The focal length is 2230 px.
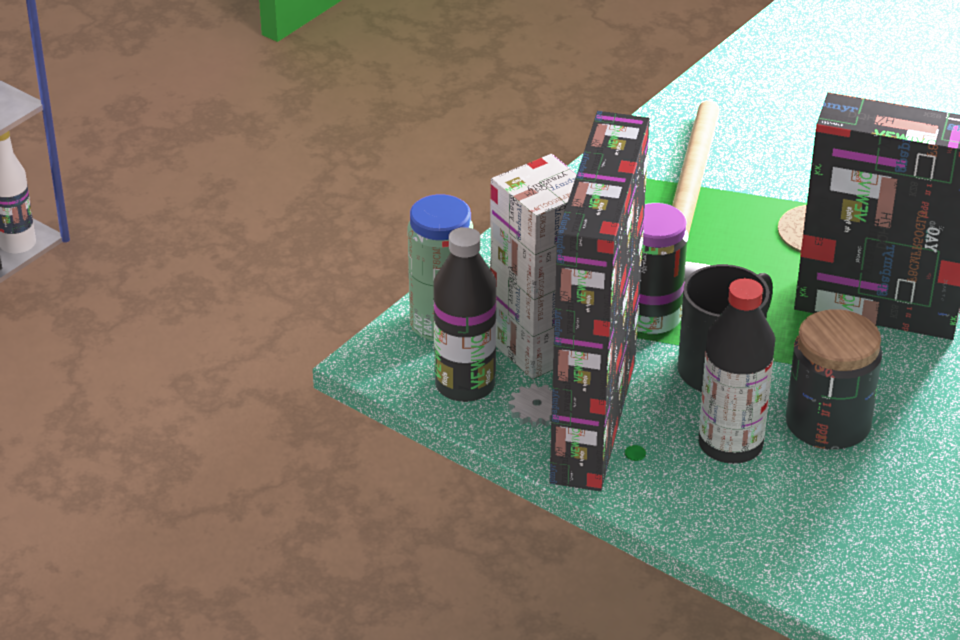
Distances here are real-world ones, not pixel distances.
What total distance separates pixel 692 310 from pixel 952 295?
27.9 cm

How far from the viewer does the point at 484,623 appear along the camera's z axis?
3.06m

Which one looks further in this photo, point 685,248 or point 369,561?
point 369,561

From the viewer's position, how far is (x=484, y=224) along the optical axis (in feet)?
12.32

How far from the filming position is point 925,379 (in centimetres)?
222.4

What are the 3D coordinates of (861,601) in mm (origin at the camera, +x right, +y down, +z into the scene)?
(341, 251, 1990)

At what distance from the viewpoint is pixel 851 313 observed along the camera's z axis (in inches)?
83.49

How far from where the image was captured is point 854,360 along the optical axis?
2.07 m

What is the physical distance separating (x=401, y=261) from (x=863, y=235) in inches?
60.66

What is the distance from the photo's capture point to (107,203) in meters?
3.80

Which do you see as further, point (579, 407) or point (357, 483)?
point (357, 483)

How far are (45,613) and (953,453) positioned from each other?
142.9cm

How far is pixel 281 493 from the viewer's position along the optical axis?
3.25 metres

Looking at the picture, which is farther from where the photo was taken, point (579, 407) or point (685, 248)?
point (685, 248)

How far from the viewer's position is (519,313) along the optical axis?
2191 millimetres

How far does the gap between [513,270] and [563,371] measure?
0.19 m

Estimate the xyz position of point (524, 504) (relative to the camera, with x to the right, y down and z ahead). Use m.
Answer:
(0.065, 0.268, 3.235)
